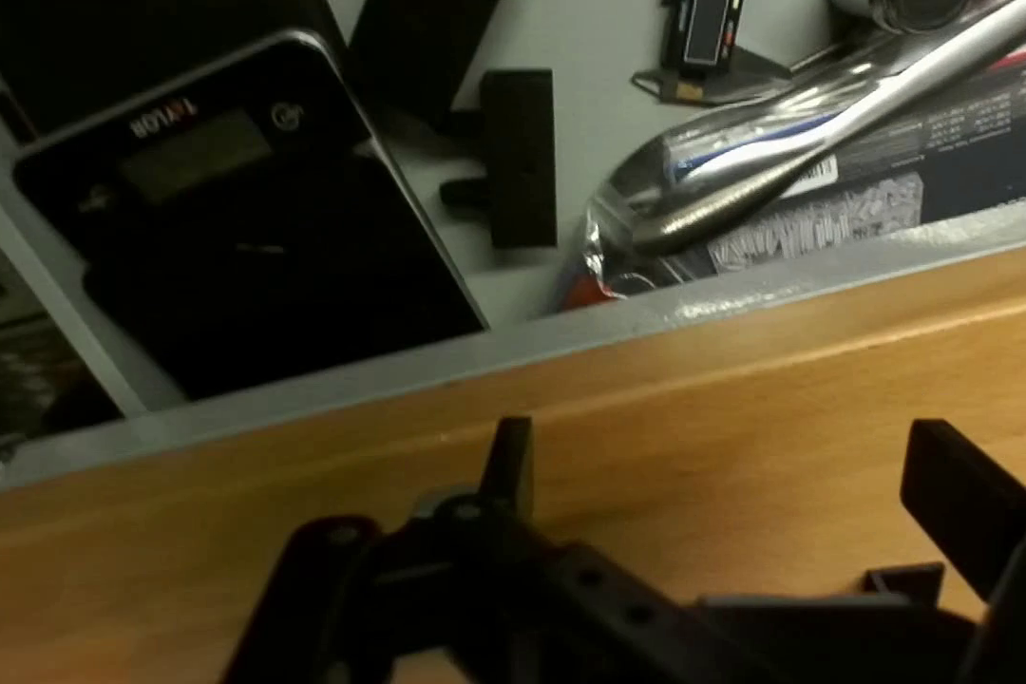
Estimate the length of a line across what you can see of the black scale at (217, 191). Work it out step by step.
Real size: about 15.5 cm
Edge pixels: (112, 321), (391, 161)
Size in pixels = sqrt((391 - 112)^2 + (321 - 161)^2) = 322 px
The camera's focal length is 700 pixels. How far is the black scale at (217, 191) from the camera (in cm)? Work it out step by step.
Depth = focal length * real size / size in pixels = 700 * 15.5 / 322 = 33.7 cm
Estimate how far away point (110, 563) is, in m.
0.26
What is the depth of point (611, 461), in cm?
25.0
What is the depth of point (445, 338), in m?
0.35
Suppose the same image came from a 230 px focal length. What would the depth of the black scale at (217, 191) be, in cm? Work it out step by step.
Depth = focal length * real size / size in pixels = 230 * 15.5 / 322 = 11.1 cm
